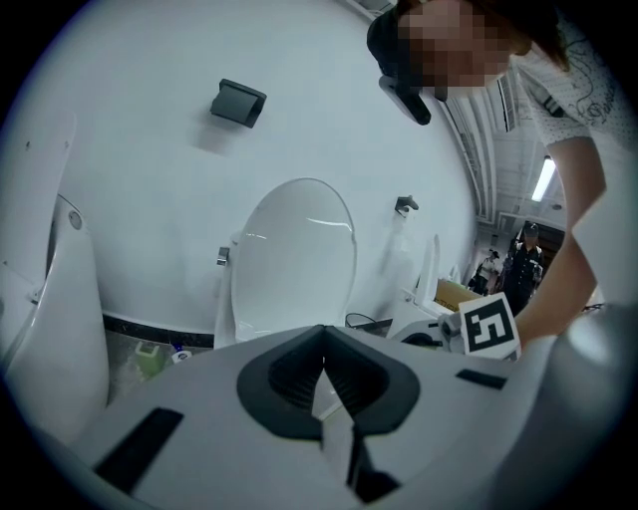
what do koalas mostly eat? koalas mostly eat eucalyptus leaves.
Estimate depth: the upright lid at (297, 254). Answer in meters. 0.379 m
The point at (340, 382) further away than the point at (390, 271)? no
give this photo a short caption gripper facing a toilet with its lid up
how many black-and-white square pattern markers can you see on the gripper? there is one black-and-white square marker.
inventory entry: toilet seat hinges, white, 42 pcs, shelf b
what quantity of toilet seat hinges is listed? 42 pcs
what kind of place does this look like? an indoor space with several toilets along a white wall
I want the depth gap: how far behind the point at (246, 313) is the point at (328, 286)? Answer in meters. 0.124 m
